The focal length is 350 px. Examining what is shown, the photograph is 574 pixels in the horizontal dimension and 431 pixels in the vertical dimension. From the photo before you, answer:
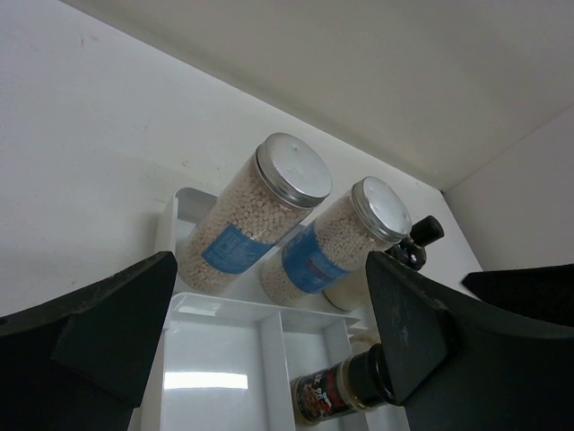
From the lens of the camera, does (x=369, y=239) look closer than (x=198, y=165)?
Yes

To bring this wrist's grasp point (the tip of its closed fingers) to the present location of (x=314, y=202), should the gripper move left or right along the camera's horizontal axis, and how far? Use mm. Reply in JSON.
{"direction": "right", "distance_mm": 27}

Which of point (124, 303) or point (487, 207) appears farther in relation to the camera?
point (487, 207)

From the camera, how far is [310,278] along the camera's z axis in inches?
12.57

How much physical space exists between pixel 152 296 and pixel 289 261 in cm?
21.3

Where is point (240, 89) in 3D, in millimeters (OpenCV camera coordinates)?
(-66, -217, 577)

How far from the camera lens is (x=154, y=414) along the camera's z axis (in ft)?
0.70

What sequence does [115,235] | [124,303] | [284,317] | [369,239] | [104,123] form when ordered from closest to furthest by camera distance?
1. [124,303]
2. [369,239]
3. [115,235]
4. [284,317]
5. [104,123]

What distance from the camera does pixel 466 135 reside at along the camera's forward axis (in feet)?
2.51

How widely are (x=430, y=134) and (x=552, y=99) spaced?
252mm

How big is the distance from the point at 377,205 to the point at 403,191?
1.641ft

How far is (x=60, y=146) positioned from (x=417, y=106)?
61.6 cm

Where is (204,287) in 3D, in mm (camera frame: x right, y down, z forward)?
(-66, 59, 306)

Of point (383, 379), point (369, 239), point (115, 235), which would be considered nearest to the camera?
point (383, 379)

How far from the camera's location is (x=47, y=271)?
9.83 inches

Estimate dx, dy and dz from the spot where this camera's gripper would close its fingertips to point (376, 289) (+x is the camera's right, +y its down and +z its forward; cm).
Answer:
(4.1, 1.0, -1.6)

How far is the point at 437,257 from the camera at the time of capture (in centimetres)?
64.8

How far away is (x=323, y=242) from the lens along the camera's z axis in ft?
0.98

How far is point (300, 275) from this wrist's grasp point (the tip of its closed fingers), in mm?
178

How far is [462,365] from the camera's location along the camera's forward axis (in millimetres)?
70

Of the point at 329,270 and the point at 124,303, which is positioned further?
the point at 329,270

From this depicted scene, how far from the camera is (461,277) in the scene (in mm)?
666

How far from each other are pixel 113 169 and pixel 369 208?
0.24 meters

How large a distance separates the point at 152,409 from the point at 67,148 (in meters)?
0.24

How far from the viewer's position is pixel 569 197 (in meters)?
0.70

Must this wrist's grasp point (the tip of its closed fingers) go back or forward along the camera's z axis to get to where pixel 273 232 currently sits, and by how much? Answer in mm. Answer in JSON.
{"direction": "forward", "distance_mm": 101}

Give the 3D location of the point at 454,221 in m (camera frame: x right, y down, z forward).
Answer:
(0.410, 0.002, 0.821)
